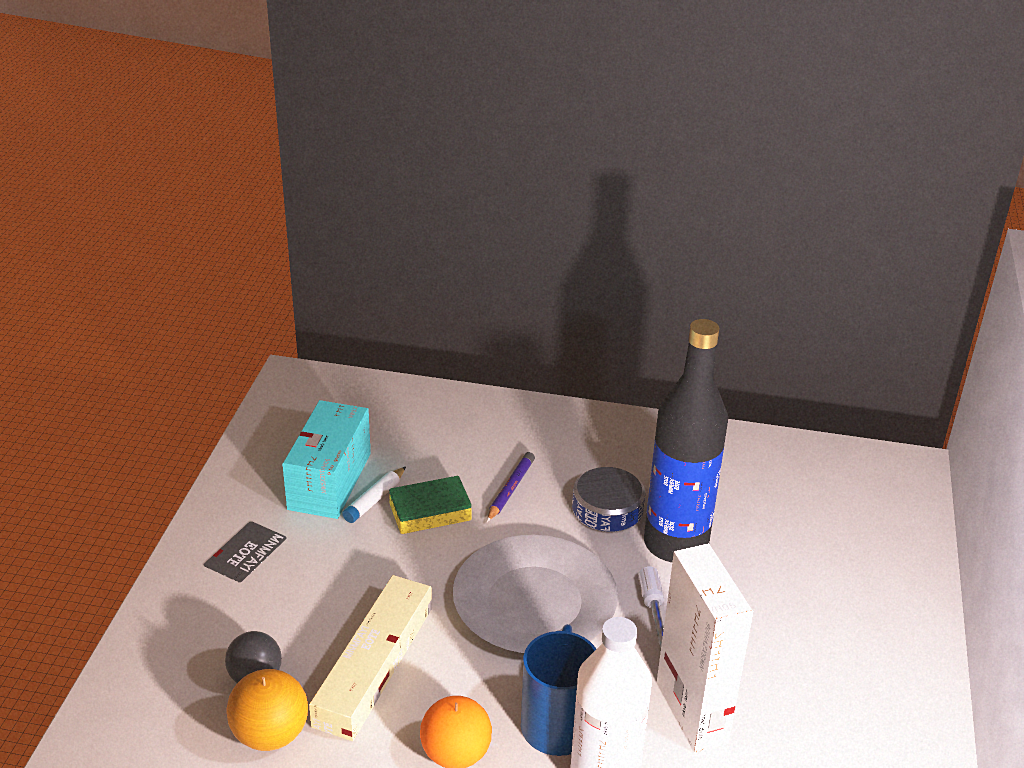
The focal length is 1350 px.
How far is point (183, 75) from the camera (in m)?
4.104
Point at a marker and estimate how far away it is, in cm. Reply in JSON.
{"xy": [372, 495], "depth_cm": 160.1}
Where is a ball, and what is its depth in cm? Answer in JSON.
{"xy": [252, 654], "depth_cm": 135.3}
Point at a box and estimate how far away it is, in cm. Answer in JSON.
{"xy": [327, 459], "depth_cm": 156.6}
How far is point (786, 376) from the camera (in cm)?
186.2
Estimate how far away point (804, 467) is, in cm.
168.8
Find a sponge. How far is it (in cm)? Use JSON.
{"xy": [430, 504], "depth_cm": 157.7}
